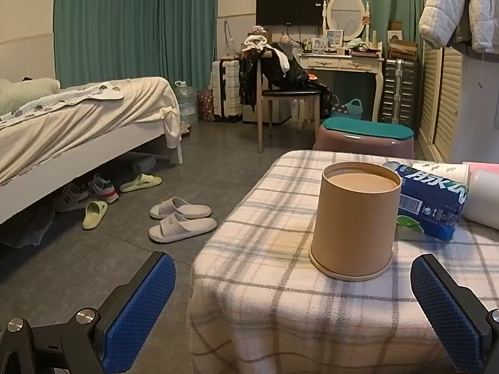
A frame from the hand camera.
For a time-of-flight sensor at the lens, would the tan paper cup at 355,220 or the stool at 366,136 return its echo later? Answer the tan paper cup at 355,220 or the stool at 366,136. The stool.
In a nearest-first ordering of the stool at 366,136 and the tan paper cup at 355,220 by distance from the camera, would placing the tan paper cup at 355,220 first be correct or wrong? Correct.
